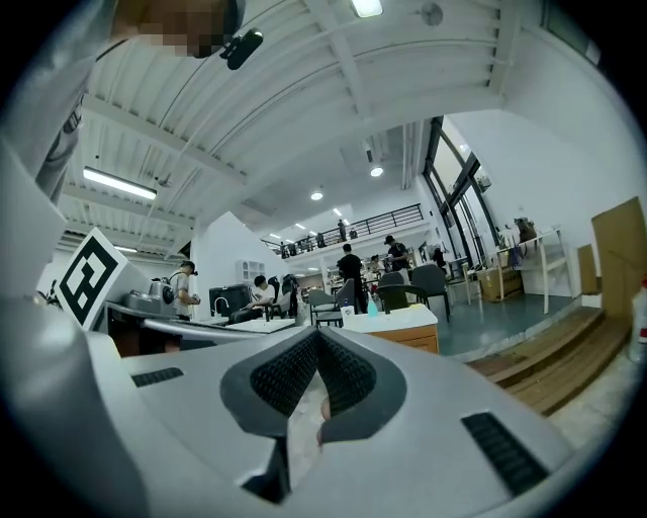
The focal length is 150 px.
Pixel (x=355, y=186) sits 6.91 m from the camera.
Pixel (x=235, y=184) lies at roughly 2.08 m from the camera.
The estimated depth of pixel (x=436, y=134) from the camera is 3.07 m.
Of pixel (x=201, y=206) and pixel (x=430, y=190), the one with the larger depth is pixel (x=430, y=190).
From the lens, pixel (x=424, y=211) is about 5.83 m away.
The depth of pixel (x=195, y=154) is 1.32 m.
